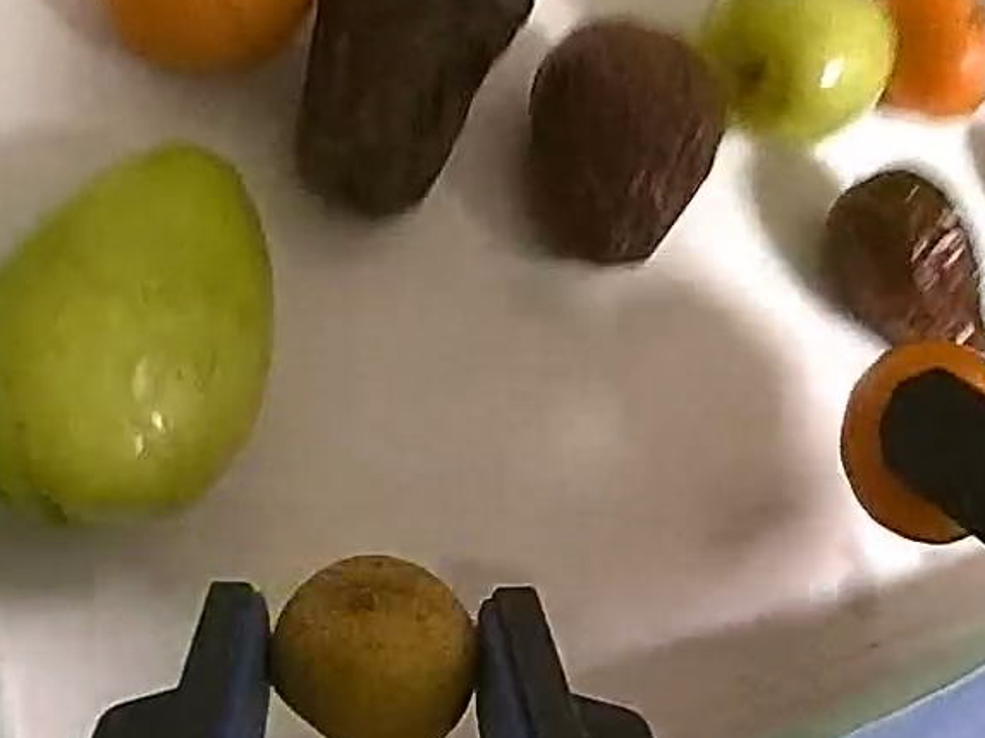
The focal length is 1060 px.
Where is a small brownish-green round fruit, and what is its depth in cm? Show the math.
Pixel: (375, 658)
Endpoints: (288, 596), (464, 713)
Apparent span = √((464 - 288)² + (713 - 596)²) = 211 px
Physical span ≈ 2.2 cm
Depth = focal length × physical span / apparent span = 1060 × 2.2 / 211 = 11.1 cm
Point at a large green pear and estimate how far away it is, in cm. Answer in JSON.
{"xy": [117, 334], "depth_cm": 12.0}
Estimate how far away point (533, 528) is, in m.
0.173
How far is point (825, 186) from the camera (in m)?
0.222
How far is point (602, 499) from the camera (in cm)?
17.9
